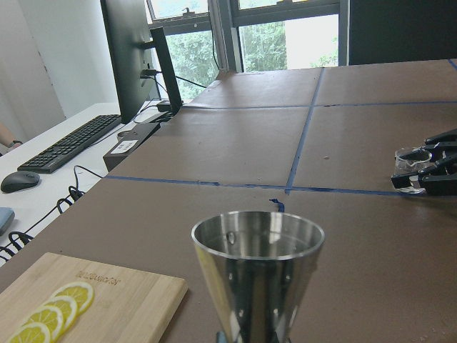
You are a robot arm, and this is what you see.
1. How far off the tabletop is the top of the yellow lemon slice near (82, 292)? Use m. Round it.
0.02 meters.
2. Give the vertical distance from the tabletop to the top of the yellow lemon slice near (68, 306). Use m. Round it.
0.03 meters.
